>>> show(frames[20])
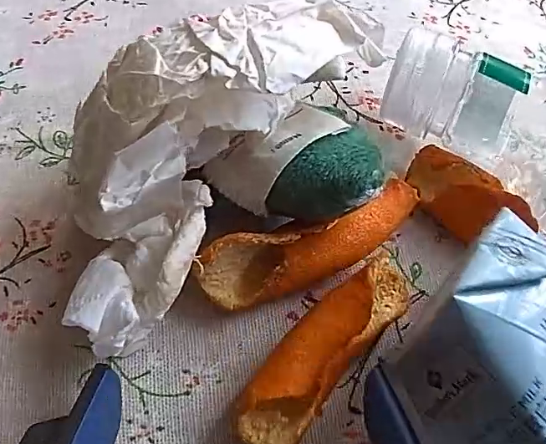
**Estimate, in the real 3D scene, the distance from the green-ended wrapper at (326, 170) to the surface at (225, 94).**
3.5 centimeters

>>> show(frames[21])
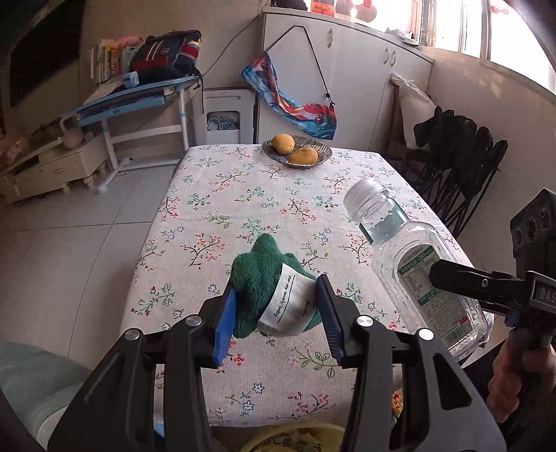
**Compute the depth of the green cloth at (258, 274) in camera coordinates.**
11.3 centimeters

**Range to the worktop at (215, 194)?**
32.6 centimeters

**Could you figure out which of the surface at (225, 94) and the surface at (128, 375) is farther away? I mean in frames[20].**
The surface at (128, 375)

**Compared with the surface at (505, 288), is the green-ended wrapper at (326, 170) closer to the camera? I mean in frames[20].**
No

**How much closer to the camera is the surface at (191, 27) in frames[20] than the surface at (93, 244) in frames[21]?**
61.5 centimeters

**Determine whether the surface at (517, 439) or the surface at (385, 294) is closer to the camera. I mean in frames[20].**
The surface at (517, 439)

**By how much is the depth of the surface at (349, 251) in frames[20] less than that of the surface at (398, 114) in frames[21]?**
98.6 centimeters

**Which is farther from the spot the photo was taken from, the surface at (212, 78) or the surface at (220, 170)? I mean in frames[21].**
The surface at (212, 78)

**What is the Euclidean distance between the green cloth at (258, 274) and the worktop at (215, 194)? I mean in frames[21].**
24.3 centimeters

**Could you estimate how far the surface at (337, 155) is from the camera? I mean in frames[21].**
47.6 centimeters

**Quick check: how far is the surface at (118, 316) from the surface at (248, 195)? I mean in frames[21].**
64.0 centimeters

